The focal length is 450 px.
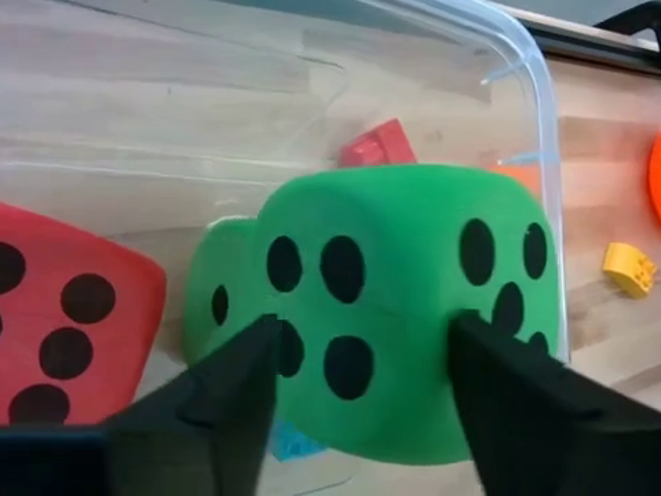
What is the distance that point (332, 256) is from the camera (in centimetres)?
10.8

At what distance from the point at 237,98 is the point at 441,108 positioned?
0.540 feet

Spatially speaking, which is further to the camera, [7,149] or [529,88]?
[7,149]

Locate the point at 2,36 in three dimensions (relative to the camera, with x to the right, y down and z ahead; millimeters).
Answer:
(-159, -102, 210)

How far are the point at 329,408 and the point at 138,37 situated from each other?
23.0 cm

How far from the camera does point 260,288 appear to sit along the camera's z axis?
125 millimetres

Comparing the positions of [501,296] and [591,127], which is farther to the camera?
[591,127]

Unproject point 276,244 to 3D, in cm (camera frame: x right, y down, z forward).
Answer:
(-1.5, -0.1, 12.1)

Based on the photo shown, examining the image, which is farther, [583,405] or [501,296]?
[501,296]

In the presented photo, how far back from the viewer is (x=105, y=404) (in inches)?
5.98

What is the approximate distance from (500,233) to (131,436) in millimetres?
98

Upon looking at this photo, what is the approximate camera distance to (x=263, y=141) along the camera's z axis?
274mm

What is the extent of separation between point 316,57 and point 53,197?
0.596ft

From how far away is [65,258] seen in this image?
0.151 metres

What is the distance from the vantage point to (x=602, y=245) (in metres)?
0.444

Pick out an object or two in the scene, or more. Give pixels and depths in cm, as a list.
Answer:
- pink die [6, 324]: 14.0 cm
- green die [391, 324]: 10.0 cm

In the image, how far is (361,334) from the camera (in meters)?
0.104

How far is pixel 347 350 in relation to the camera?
0.346ft
